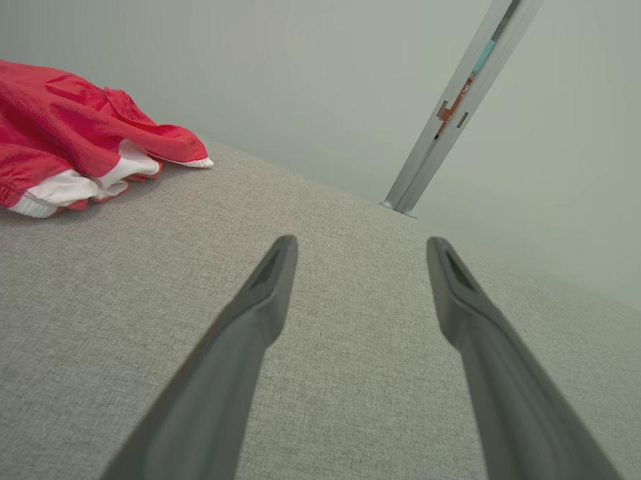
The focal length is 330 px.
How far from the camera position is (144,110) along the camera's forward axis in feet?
2.401

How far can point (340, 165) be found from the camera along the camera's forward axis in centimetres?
75.0

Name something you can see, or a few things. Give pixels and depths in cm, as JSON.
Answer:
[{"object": "garment", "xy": [25, 147], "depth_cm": 23.5}]

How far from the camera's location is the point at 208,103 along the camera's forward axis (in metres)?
0.706

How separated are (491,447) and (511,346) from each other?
20 mm

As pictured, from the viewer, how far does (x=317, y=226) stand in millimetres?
358

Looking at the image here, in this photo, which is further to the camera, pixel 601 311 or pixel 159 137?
pixel 601 311

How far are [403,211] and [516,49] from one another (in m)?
0.406

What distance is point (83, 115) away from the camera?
0.835 feet

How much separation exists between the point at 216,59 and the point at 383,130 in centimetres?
36.6

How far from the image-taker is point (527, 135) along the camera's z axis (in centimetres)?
65.3

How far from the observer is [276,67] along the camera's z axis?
0.646 metres

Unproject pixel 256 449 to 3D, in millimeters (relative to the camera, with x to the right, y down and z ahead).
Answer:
(-35, 116, 186)

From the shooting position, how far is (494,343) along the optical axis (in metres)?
0.067

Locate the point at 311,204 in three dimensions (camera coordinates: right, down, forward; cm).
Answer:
(-1.0, -4.4, 39.5)

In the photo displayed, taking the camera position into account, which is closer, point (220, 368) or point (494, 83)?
point (220, 368)

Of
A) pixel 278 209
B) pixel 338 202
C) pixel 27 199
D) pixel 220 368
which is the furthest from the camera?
pixel 338 202

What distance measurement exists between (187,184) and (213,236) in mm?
83
